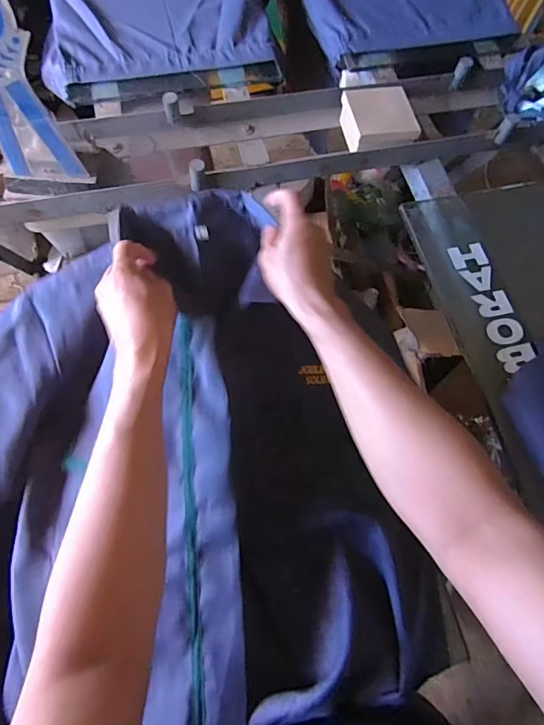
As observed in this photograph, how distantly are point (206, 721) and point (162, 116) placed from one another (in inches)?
32.85

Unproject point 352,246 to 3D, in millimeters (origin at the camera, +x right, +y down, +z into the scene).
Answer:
(278, -409, 1528)

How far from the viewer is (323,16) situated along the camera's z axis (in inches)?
34.24

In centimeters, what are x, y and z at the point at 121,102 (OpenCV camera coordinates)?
(-28.8, -49.6, 79.3)

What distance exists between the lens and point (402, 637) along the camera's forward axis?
51.9cm

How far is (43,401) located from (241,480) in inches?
9.50

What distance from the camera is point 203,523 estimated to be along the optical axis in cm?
48.3

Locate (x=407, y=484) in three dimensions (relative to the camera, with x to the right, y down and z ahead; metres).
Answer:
(0.108, 0.095, 0.380)

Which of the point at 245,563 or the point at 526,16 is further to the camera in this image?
the point at 526,16

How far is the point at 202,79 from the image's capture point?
0.812 m

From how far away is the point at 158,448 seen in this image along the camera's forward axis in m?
0.403

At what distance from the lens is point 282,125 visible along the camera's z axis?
2.576 feet

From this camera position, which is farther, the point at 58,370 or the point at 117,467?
the point at 58,370

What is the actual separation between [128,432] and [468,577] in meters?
0.277

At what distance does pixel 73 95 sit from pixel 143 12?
265mm

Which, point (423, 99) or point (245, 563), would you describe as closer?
point (245, 563)

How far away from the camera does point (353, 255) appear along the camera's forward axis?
1.529 metres

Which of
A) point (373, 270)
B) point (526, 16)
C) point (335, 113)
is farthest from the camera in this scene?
point (526, 16)

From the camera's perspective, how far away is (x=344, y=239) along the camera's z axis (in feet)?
5.024

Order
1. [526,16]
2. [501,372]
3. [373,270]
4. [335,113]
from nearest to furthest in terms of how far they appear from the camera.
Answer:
[501,372] < [335,113] < [373,270] < [526,16]

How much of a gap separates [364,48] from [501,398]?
2.385 feet

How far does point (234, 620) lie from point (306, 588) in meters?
0.087

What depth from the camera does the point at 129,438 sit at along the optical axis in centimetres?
38.0
